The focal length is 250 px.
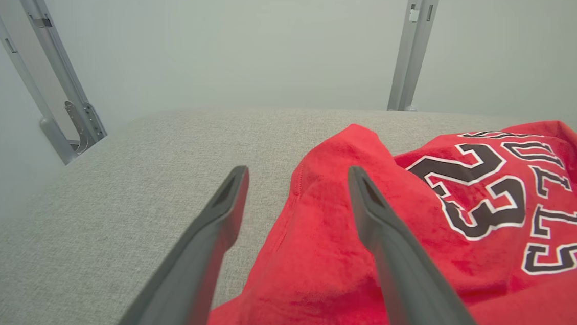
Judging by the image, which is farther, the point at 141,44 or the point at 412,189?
the point at 141,44

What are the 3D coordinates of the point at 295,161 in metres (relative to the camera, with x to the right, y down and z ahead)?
(0.010, -0.002, 0.287)

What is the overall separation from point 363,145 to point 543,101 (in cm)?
79.5

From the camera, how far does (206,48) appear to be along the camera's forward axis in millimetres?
674

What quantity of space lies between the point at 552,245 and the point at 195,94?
31.46 inches

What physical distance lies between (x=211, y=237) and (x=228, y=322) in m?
0.113

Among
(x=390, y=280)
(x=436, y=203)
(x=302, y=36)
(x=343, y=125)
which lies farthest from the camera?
(x=302, y=36)

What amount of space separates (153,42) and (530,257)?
848 millimetres

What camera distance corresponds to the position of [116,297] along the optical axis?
175 mm

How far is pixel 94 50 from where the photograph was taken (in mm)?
709

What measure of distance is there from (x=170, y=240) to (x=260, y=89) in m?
0.587

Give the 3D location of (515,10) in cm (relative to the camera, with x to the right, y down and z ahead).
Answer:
(53.4, -35.6, 54.1)

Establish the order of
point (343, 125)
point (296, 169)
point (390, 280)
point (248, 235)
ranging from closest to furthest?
point (390, 280), point (248, 235), point (296, 169), point (343, 125)

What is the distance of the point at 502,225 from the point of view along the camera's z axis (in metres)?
0.166

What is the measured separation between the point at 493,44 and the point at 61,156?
1.244 meters

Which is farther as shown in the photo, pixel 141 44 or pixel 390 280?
pixel 141 44

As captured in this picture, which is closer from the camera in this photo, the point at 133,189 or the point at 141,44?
the point at 133,189

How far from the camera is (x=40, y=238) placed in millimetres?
220

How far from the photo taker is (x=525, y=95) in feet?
2.128

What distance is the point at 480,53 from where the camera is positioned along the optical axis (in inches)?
23.95

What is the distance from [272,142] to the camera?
1.064 ft

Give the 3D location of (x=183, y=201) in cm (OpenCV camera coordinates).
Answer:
(-10.2, 3.8, 24.6)

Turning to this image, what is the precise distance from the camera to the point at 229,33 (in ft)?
2.111
